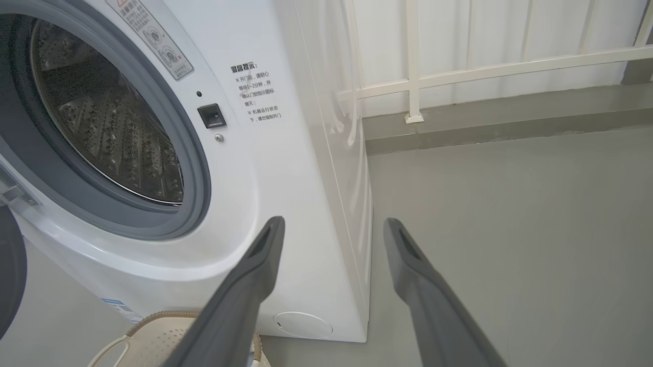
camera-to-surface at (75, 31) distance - 21 centimeters
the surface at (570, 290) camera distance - 45 centimeters
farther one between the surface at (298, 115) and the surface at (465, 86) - the surface at (465, 86)
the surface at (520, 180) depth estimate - 73 centimeters
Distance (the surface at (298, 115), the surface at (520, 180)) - 80 centimeters
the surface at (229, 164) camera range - 27 centimeters
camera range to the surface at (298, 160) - 23 centimeters
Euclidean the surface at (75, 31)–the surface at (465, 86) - 114 centimeters
